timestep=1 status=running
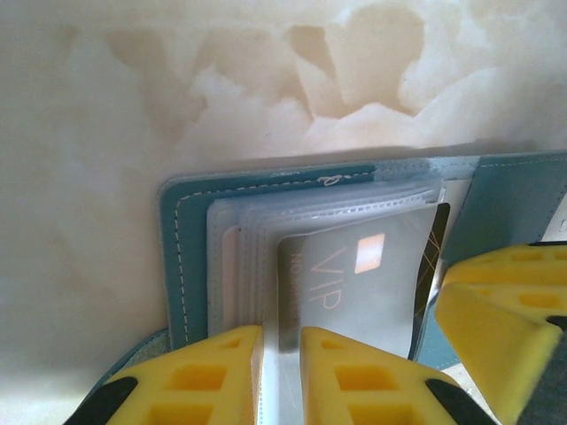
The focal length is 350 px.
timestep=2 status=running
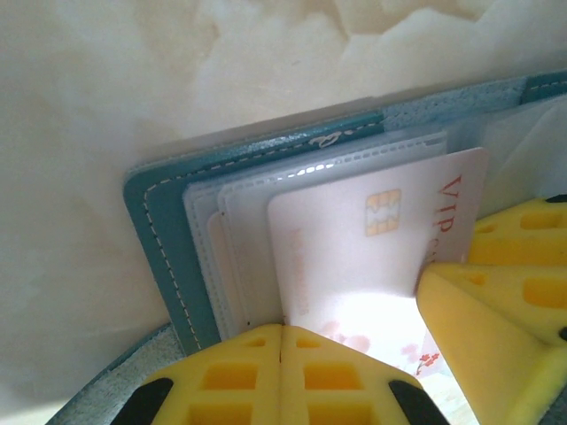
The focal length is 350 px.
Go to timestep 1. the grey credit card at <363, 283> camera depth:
98 mm
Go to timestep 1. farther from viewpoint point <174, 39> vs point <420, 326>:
point <420, 326>
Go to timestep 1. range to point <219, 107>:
75 mm
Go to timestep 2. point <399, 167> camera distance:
79 mm
